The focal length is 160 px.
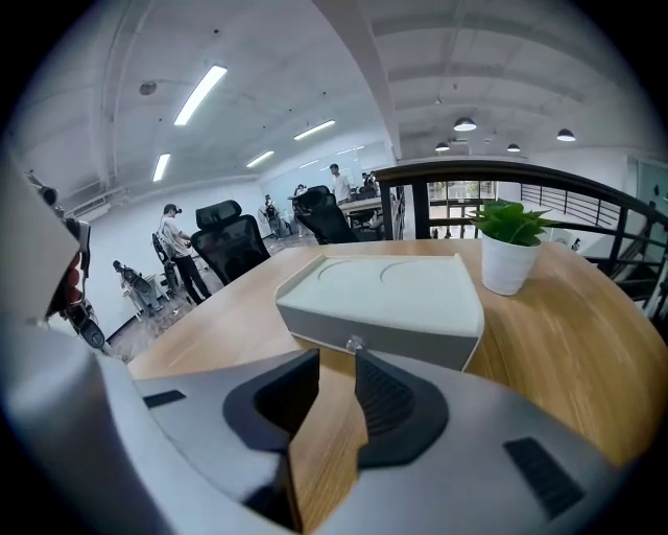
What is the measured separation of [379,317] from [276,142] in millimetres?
6212

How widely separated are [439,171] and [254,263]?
4.169 feet

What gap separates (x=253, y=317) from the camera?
31.7 centimetres

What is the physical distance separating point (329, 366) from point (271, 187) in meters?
6.515

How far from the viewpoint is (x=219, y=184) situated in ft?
13.592

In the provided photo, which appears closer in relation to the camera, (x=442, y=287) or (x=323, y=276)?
(x=442, y=287)

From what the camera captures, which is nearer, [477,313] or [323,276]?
[477,313]

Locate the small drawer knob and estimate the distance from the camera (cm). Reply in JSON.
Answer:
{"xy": [355, 342], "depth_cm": 17.2}

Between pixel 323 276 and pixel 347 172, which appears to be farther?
pixel 347 172

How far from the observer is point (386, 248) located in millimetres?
500

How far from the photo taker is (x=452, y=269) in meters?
0.181

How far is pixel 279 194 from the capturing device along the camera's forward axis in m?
5.297

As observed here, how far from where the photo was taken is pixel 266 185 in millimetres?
5287

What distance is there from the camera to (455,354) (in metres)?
0.121

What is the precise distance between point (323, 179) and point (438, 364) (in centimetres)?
557.1

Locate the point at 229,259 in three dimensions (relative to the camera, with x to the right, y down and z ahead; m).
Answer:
(-0.770, -0.097, 1.013)

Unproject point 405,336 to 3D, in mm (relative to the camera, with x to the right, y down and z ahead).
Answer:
(68, 62, 140)

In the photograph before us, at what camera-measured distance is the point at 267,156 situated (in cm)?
453.7
